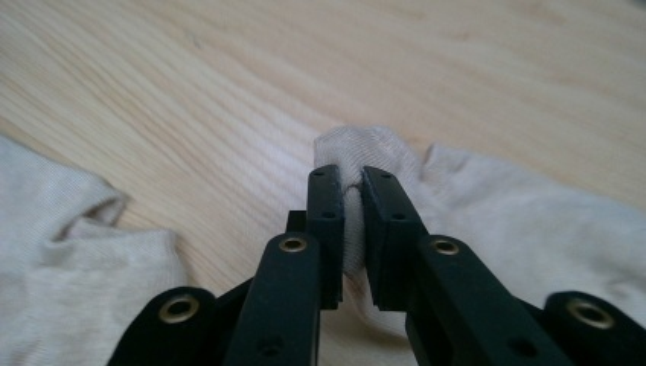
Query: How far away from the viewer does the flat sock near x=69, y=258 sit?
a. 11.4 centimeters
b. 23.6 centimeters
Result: a
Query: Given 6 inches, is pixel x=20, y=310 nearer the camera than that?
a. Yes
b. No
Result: a
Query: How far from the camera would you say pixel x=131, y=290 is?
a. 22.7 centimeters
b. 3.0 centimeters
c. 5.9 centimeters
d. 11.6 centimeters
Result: d
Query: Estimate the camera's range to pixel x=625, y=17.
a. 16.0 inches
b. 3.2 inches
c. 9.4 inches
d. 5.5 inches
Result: c
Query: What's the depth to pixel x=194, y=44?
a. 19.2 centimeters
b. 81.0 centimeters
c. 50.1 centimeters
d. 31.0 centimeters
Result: a
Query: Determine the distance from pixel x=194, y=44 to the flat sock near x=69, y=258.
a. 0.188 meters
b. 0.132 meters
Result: b
